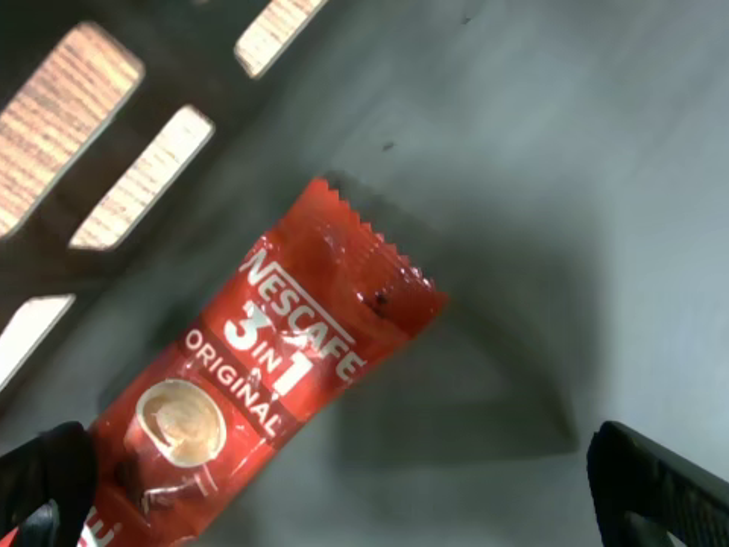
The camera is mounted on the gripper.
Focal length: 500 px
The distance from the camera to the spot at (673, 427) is 4.1 in.
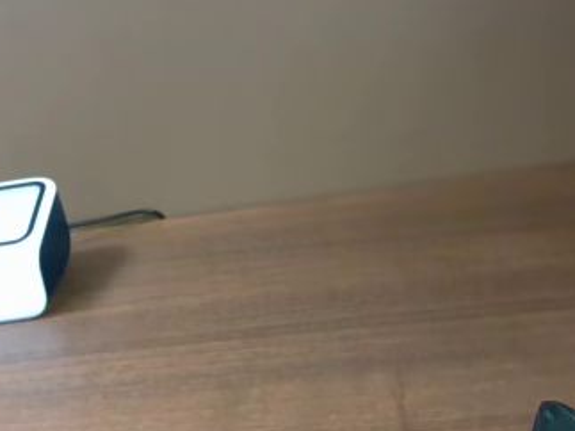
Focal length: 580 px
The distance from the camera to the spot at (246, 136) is 23.7 in.
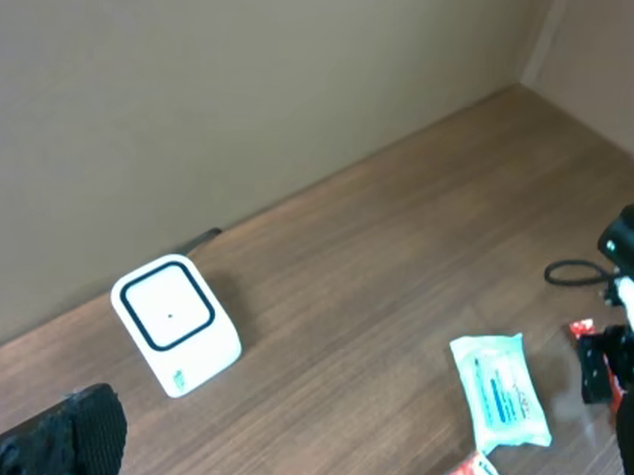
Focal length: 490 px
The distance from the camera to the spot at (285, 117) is 24.3 in.
